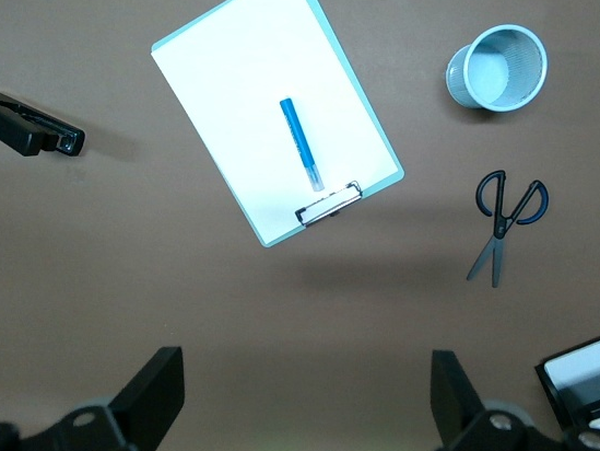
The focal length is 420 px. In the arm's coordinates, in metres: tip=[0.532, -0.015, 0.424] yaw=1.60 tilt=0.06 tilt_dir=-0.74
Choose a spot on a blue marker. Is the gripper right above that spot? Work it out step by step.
Blue marker: at (286, 105)
Spot straight below the gripper: (340, 202)
Error right in the picture ~ -0.067 m
Error up in the picture ~ 0.128 m
Picture right, in the arm's axes = (cos(yaw), sin(yaw)) = (cos(1.60), sin(1.60)) = (-0.029, 1.000)
Picture up, in the arm's axes = (-sin(yaw), cos(yaw)) = (-1.000, -0.029)
Move = error right * picture right + error up * picture up = -0.067 * (-0.029, 1.000) + 0.128 * (-1.000, -0.029) = (-0.126, -0.071) m
New position = tip + move = (0.532, -0.015) + (-0.126, -0.071) = (0.406, -0.086) m
Length of the move = sqrt((-0.126)**2 + (-0.071)**2) = 0.145 m
Lined up (within 0.02 m)? 0.145 >= 0.02, so no
